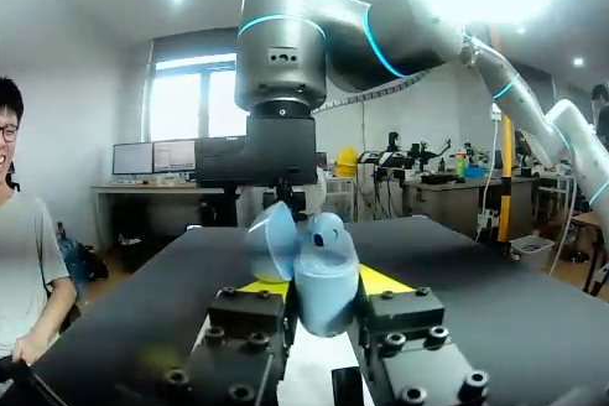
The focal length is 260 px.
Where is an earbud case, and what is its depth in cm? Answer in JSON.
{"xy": [324, 272], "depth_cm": 9.1}
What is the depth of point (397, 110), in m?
2.845
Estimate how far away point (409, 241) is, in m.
0.529
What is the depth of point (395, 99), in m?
2.840
